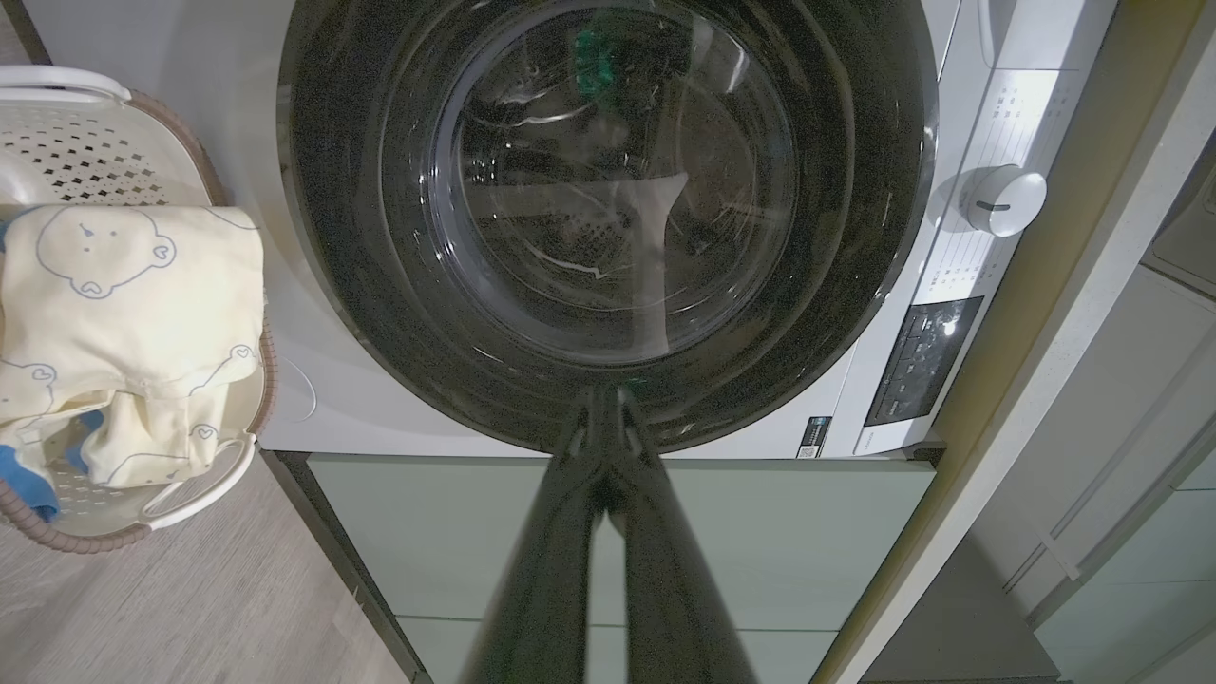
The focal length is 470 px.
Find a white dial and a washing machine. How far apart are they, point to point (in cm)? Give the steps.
White dial: at (1007, 198), depth ≈ 33.5 cm
Washing machine: at (686, 200), depth ≈ 40.7 cm
Offset in the image plane ≈ 23.1 cm
Depth offset = 40.7 - 33.5 = 7.2 cm
Distance = √(offset in the image plane² + depth offset²) = √(23.1² + 7.2²) = 24.2 cm
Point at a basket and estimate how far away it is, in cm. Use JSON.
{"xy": [99, 148], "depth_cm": 30.2}
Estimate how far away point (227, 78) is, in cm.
35.3
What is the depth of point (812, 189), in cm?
36.3
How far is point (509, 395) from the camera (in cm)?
45.1
